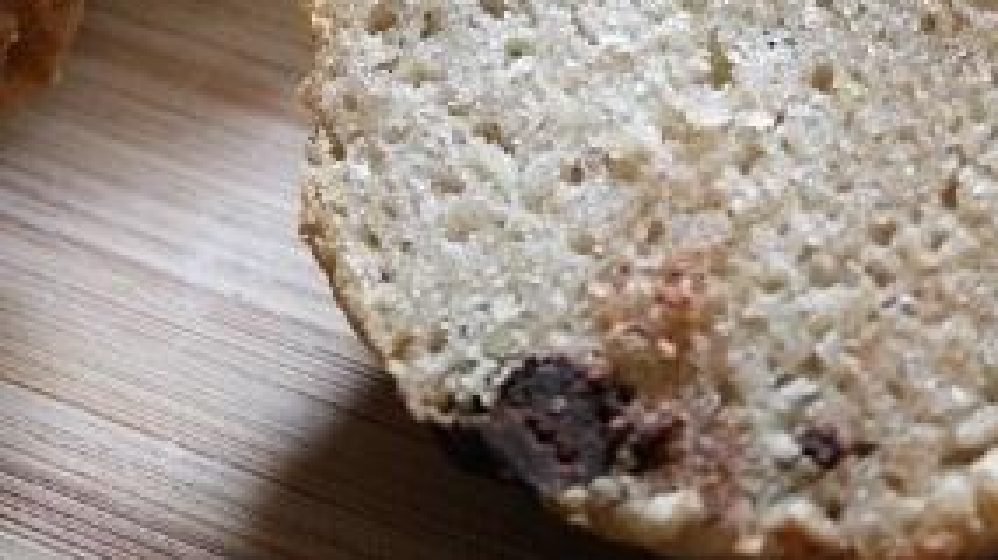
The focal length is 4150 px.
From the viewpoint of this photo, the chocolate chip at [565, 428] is 292 millimetres away.
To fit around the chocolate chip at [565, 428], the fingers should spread 9 millimetres.
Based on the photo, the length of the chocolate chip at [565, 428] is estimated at 16 millimetres.
